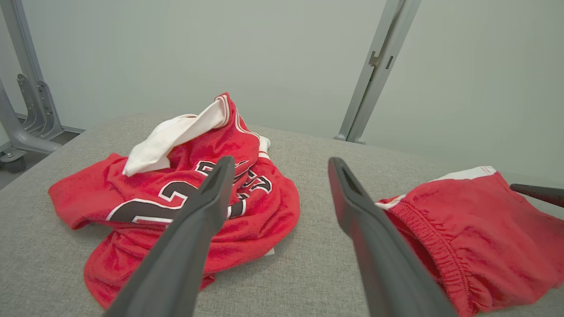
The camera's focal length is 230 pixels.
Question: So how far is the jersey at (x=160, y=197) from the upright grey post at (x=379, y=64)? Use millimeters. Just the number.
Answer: 660

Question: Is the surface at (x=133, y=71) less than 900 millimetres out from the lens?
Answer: Yes.

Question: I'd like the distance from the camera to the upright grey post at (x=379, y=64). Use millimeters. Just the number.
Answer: 651

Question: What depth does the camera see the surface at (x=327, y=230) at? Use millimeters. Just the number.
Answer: 254

